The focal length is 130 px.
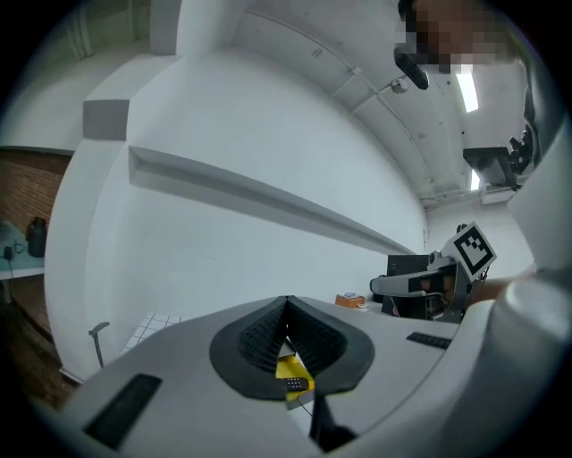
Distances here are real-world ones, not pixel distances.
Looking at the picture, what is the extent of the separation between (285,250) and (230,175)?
556 millimetres

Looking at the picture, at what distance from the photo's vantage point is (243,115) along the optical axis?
0.660m

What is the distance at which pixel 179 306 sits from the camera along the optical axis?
545 millimetres

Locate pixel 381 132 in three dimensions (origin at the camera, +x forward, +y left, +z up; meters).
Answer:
(1.548, -1.449, 1.484)

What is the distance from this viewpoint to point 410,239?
1.863 m

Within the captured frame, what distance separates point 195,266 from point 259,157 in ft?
2.224

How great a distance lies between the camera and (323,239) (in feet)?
3.395

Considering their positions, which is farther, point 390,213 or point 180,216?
point 390,213

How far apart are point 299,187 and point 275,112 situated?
1.961 feet

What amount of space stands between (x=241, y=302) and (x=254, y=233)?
1.371ft

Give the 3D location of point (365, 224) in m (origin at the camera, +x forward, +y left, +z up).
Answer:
(1.105, -0.702, 0.042)

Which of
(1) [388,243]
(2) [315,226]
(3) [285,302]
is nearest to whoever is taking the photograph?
(3) [285,302]

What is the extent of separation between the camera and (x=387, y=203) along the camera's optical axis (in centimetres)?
143.1

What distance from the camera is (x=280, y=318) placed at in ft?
0.289

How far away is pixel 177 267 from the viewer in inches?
22.43

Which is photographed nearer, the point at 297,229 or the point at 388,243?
the point at 297,229

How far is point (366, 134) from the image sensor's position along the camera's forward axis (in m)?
1.465
